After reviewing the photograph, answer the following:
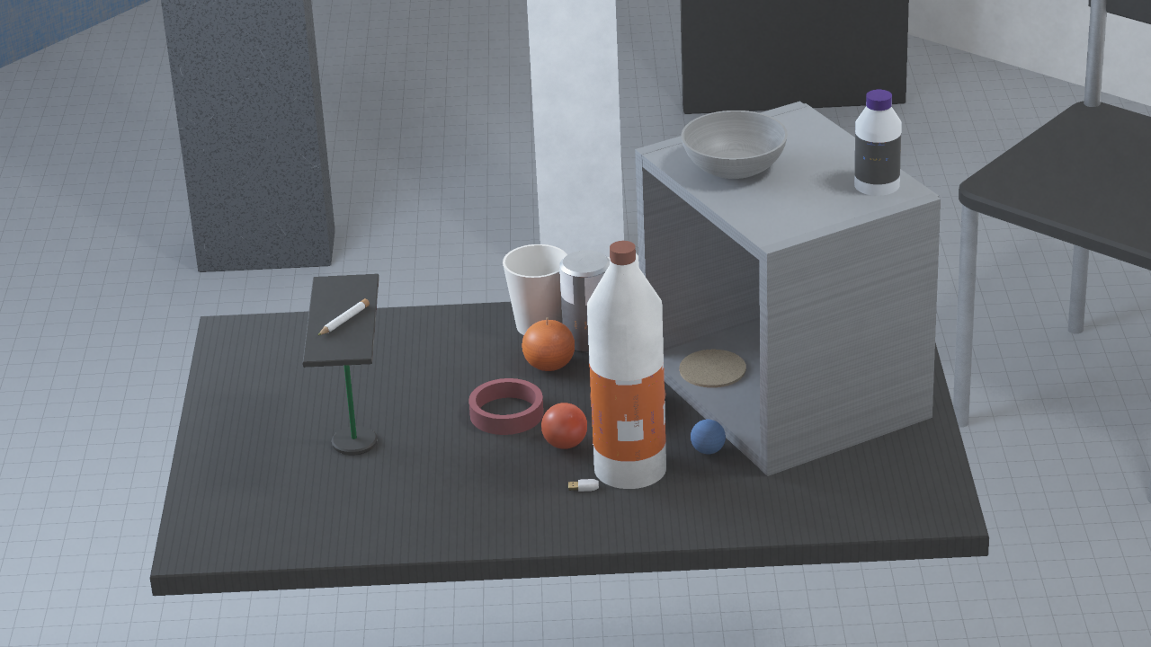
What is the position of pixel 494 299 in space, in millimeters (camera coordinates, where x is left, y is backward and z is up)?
(154, -4816, 45)

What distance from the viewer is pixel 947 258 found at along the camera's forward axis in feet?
16.006

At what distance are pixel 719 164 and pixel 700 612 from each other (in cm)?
114.4

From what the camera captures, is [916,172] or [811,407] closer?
[811,407]

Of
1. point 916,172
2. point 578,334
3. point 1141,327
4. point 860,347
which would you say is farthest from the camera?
point 916,172

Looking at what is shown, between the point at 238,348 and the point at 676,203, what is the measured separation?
629 millimetres

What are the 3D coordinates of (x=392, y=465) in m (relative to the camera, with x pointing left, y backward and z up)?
(0.225, -3.133, -0.175)

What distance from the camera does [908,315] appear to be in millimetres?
3074

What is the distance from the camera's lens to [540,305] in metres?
3.339

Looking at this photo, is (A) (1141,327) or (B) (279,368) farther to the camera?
(A) (1141,327)

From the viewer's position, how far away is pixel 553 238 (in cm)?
479.5

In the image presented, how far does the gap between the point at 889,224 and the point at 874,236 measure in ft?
0.078

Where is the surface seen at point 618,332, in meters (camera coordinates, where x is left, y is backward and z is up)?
(-0.050, -2.955, -0.010)

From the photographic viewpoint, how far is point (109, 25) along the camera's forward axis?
19.520 ft

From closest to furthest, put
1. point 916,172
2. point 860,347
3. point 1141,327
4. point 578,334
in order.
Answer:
point 860,347
point 578,334
point 1141,327
point 916,172

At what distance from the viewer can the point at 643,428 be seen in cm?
302.8

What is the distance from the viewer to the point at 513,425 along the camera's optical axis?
317.5 cm

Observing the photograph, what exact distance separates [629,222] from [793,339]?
2.067m

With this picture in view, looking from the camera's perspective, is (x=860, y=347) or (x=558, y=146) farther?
(x=558, y=146)

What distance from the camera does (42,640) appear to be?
13.085ft

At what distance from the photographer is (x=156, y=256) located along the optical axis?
5.010 metres

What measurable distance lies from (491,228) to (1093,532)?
146.8 centimetres

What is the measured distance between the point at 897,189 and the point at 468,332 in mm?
659
